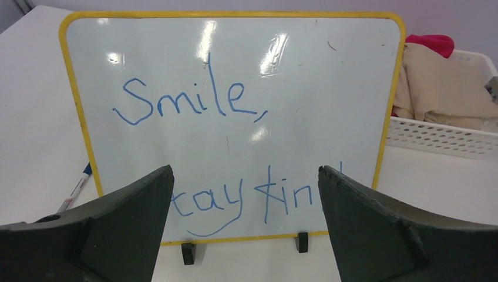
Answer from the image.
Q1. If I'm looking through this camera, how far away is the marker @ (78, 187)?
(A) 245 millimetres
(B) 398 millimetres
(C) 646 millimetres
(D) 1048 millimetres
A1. B

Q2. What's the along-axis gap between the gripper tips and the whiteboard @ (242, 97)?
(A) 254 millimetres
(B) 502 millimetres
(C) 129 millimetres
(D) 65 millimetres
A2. C

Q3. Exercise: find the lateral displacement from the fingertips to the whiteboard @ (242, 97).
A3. Left: 4 millimetres

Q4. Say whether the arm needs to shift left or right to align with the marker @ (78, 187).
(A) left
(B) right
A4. A

